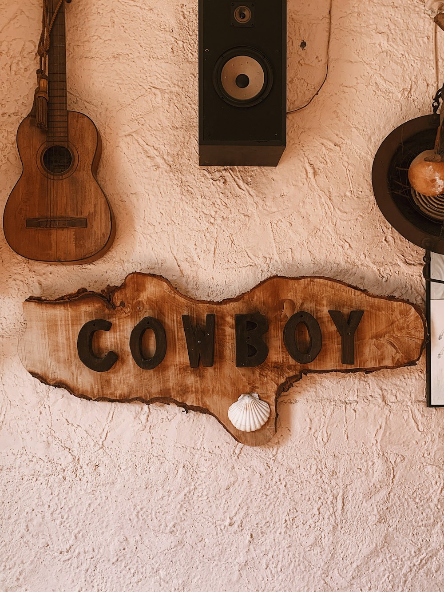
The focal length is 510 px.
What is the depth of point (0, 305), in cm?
167.8
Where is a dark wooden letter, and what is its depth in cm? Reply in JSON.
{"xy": [250, 339], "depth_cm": 158.5}
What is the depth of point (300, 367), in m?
1.608
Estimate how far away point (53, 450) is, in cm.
167.9
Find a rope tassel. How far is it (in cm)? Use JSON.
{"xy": [42, 103], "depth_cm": 153.6}
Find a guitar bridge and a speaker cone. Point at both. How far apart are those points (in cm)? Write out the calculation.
Guitar bridge: pixel (56, 222), depth ≈ 156.4 cm
Speaker cone: pixel (243, 77), depth ≈ 144.8 cm
Offset in the image plane ≈ 69.2 cm
Depth offset = 156.4 - 144.8 = 11.6 cm
Distance = sqrt(offset in the image plane^2 + depth offset^2) = sqrt(69.2^2 + 11.6^2) = 70.2 cm
